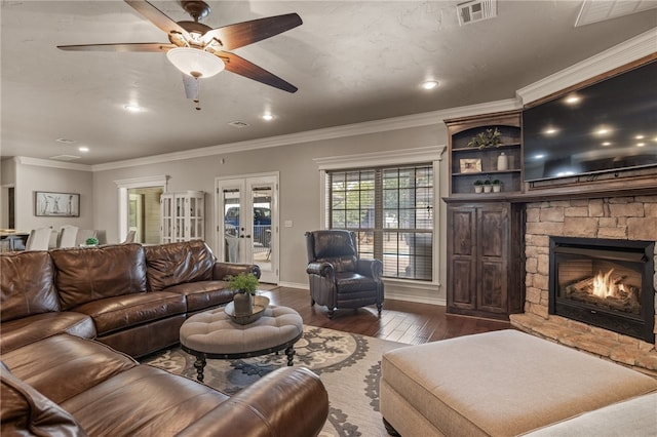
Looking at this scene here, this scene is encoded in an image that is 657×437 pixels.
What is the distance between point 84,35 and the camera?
2.56m

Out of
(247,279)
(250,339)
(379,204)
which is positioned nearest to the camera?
(250,339)

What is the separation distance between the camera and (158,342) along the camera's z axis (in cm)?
279

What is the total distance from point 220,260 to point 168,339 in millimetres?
3776

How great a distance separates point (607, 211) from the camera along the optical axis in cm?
296

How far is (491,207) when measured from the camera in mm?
3861

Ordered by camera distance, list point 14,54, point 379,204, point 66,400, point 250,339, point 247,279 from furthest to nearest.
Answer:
point 379,204, point 14,54, point 247,279, point 250,339, point 66,400

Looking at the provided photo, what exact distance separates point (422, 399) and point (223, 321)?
1.50 m

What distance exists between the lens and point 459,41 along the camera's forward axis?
2.69 m

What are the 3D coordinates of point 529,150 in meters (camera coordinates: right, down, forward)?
(2.27, -0.77, 3.57)

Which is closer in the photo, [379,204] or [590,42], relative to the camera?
[590,42]

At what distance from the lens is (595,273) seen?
3193 millimetres

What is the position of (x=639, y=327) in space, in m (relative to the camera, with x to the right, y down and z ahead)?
(2.65, 0.93, 2.71)

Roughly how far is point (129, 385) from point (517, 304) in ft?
12.9

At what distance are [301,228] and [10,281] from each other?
378 cm

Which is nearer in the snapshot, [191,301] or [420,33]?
[420,33]

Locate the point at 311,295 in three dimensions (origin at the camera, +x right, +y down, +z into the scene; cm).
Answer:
(-24, 108, 439)

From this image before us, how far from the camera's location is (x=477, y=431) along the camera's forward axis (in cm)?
112

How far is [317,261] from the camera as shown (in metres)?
4.40

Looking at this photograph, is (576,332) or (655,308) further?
(576,332)

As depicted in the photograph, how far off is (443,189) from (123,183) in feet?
25.4

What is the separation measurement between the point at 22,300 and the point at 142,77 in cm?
236

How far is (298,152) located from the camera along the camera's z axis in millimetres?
5672
